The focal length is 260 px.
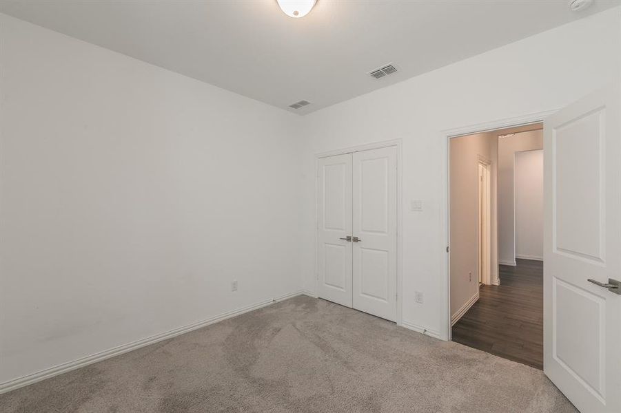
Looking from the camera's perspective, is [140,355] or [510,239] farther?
[510,239]

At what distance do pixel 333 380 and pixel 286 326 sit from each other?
1092 mm

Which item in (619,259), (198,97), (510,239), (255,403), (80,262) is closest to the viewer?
(619,259)

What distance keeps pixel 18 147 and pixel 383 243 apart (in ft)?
12.0

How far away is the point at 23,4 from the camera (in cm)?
201

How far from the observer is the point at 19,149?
2.17 m

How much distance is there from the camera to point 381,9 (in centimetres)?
204

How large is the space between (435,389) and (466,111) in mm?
2554

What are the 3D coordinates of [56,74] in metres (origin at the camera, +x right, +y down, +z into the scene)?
(-2.24, -1.16, 2.32)

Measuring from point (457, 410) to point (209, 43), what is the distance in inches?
141

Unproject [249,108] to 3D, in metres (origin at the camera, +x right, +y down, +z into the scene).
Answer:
(-0.86, -1.38, 3.71)

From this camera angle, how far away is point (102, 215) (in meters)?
2.53

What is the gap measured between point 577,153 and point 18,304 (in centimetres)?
439

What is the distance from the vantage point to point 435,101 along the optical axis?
291 centimetres

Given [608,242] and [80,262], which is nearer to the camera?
[608,242]

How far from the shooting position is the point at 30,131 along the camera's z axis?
2.21m

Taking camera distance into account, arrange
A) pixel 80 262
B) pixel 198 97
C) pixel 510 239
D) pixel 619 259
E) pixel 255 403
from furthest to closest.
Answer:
pixel 510 239 > pixel 198 97 > pixel 80 262 > pixel 255 403 > pixel 619 259

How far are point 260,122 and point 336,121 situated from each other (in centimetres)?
112

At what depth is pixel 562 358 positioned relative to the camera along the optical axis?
1.99 m

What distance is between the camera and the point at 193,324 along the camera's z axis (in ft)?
10.2

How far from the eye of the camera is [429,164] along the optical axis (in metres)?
2.97

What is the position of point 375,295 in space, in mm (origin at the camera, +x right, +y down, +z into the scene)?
(848, 1168, 3461)

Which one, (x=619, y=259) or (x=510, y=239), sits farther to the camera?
(x=510, y=239)
